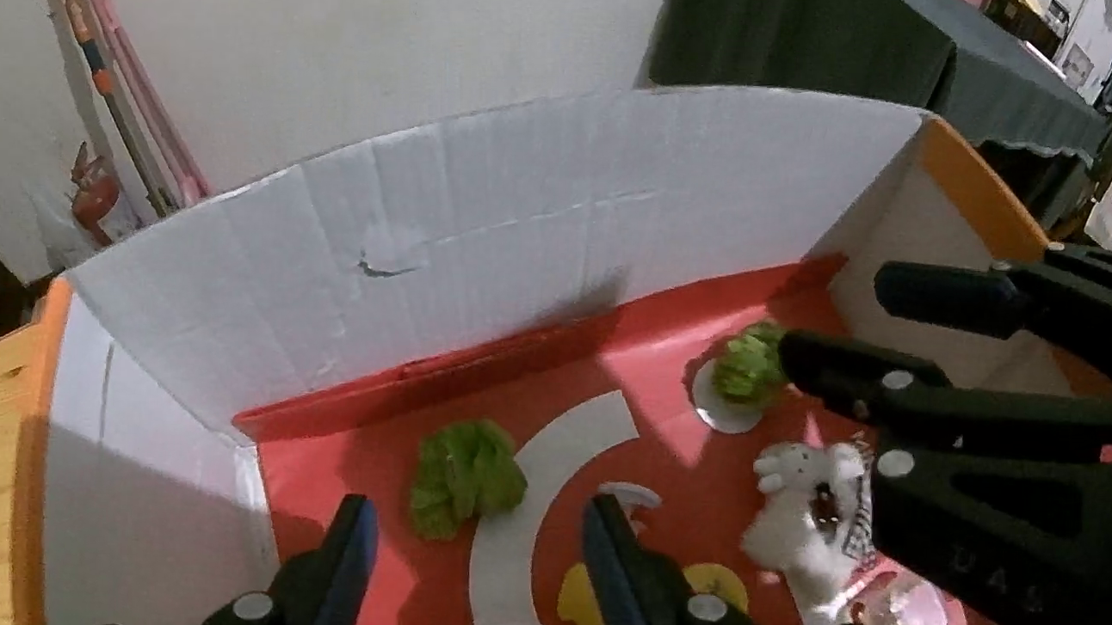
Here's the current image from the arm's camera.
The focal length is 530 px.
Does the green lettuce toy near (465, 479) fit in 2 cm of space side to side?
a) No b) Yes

a

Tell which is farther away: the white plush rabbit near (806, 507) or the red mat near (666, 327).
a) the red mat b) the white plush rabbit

a

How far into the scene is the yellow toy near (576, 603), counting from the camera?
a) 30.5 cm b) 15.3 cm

b

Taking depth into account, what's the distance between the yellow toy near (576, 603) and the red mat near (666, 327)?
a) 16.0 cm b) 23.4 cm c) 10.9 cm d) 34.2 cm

c

